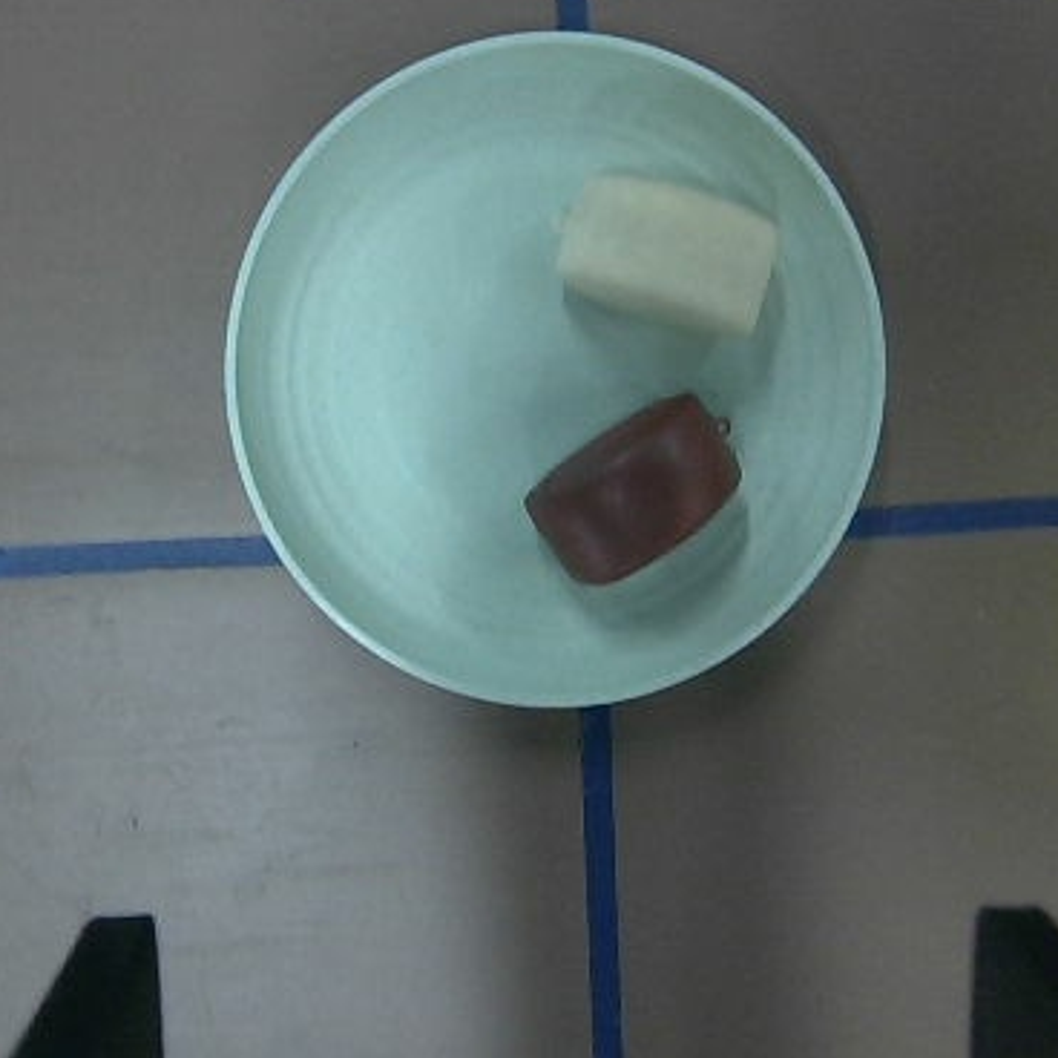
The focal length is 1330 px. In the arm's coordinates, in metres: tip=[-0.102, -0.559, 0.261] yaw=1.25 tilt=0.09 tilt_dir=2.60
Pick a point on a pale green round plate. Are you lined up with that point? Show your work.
Pale green round plate: at (418, 369)
Spot straight below the gripper: (484, 628)
Error right in the image ≈ -0.020 m
Error up in the image ≈ 0.083 m
Image right, in the arm's axes = (cos(yaw), sin(yaw)) = (cos(1.25), sin(1.25)) = (0.315, 0.949)
Image up, in the arm's axes = (-sin(yaw), cos(yaw)) = (-0.949, 0.315)
Move = error right × image right + error up × image up = -0.020 × (0.315, 0.949) + 0.083 × (-0.949, 0.315) = (-0.085, 0.007) m
Target = tip + move = (-0.102, -0.559) + (-0.085, 0.007) = (-0.187, -0.552) m
Length of the move = √((-0.085)² + 0.007²) = 0.085 m
Lined up (within 0.02 m)? 0.085 ≥ 0.02, so no
